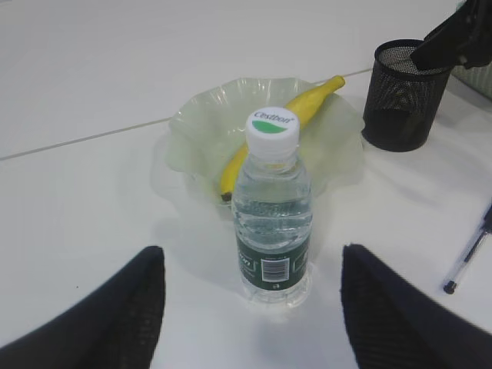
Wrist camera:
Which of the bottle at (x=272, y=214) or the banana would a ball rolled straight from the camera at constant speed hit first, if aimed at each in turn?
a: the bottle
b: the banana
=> a
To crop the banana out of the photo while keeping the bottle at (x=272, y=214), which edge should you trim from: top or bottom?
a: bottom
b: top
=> b
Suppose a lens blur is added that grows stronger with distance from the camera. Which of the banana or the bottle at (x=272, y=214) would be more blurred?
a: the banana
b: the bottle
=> a
